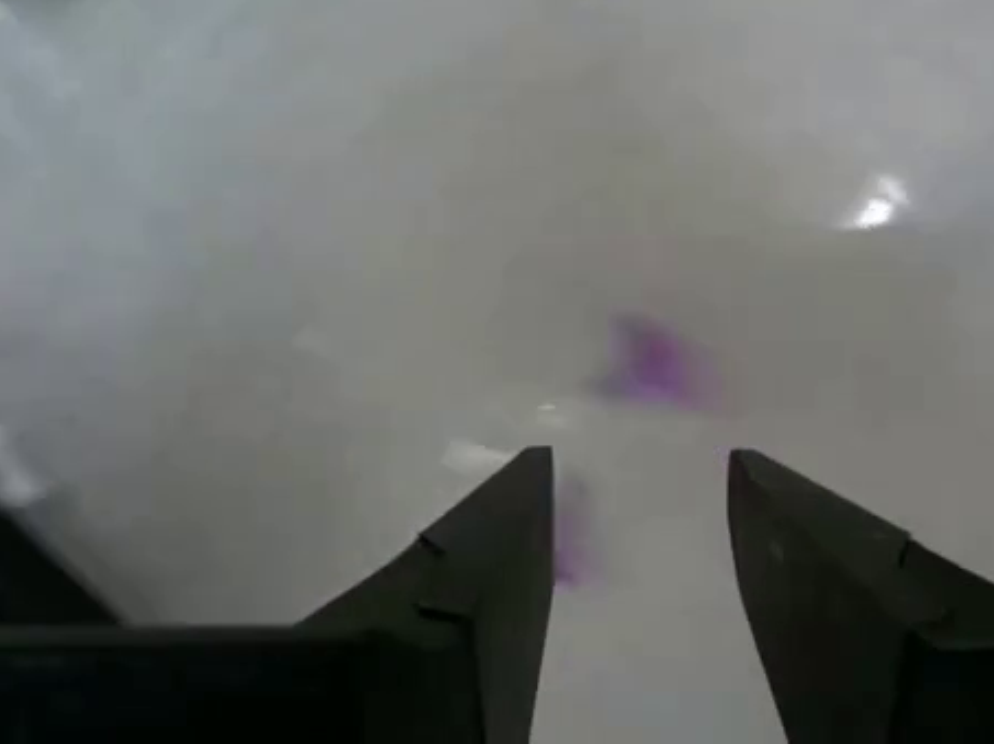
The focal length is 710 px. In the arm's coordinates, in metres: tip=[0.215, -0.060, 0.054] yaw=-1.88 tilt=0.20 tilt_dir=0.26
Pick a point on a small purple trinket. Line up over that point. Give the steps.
Small purple trinket: pixel (652, 365)
Where the gripper would land: (651, 387)
Offset right in the image ~ 0.000 m
Offset up in the image ~ 0.005 m
Image right, in the arm's axes = (cos(yaw), sin(yaw)) = (cos(-1.88), sin(-1.88)) = (-0.304, -0.953)
Image up, in the arm's axes = (-sin(yaw), cos(yaw)) = (0.953, -0.304)
Move = offset right * image right + offset up * image up = 0.000 * (-0.304, -0.953) + 0.005 * (0.953, -0.304) = (0.005, -0.002) m
New position = tip + move = (0.215, -0.060) + (0.005, -0.002) = (0.220, -0.062) m
Length of the move = sqrt(0.005**2 + (-0.002)**2) = 0.005 m
Lined up to begin with (within 0.02 m)? 0.005 < 0.02, so yes
